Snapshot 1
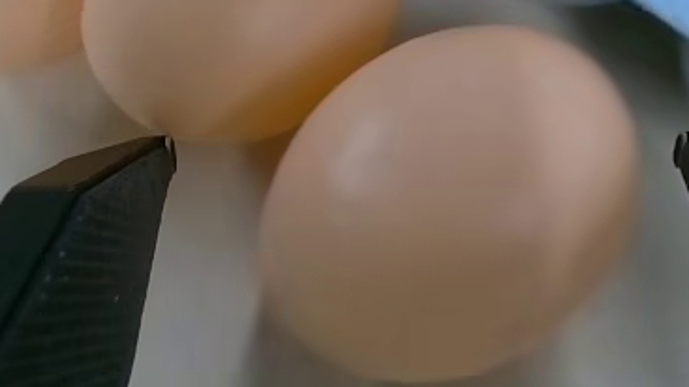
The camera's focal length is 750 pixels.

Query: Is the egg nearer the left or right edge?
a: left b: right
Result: b: right
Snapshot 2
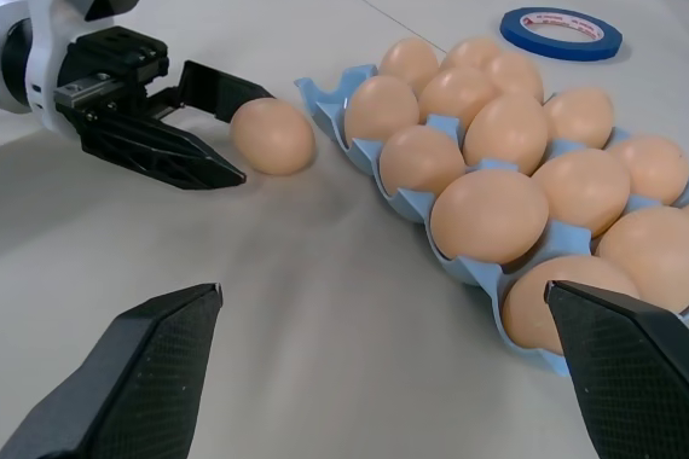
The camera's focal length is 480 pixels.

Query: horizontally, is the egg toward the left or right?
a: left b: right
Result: b: right
